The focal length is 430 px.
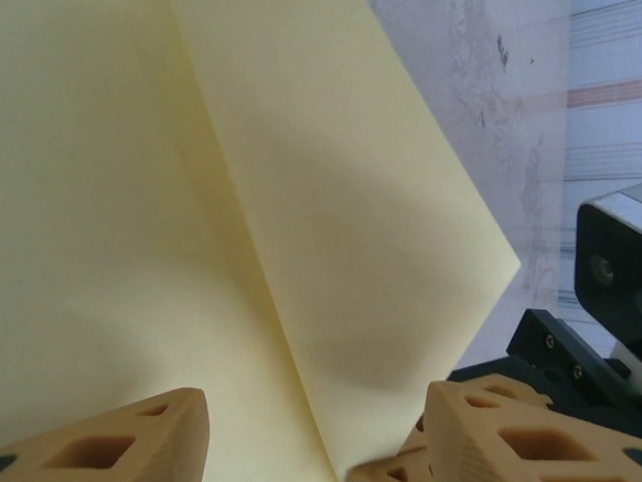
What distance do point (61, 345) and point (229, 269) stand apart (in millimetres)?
48

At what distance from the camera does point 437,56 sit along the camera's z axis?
0.235 meters

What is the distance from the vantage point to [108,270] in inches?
3.73

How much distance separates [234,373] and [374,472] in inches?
1.99

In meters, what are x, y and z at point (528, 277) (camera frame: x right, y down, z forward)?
(0.216, 0.038, 0.450)

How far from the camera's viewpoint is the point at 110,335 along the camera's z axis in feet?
0.314

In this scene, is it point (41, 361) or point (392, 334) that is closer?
point (41, 361)

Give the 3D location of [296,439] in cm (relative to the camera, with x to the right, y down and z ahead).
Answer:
(-0.9, 7.1, 15.2)

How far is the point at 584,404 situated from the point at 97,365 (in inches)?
5.71

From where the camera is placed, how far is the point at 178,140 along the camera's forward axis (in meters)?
0.108

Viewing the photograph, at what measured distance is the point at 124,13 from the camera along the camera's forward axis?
95 mm

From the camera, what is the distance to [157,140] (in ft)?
0.339

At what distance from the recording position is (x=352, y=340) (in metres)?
0.119

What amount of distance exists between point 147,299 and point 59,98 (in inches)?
1.88

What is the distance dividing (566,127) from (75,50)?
2.138ft

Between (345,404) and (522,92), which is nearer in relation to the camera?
(345,404)

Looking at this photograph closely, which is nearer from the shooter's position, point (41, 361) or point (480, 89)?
point (41, 361)

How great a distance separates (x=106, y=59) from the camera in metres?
0.092

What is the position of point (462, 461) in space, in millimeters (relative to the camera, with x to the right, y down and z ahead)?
(24, 38, 73)

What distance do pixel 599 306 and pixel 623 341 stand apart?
0.039 ft

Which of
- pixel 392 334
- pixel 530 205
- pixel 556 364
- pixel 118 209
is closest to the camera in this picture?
pixel 118 209

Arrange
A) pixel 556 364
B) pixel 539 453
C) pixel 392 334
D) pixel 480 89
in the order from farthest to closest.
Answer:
pixel 480 89, pixel 556 364, pixel 392 334, pixel 539 453

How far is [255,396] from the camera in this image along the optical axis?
0.134m
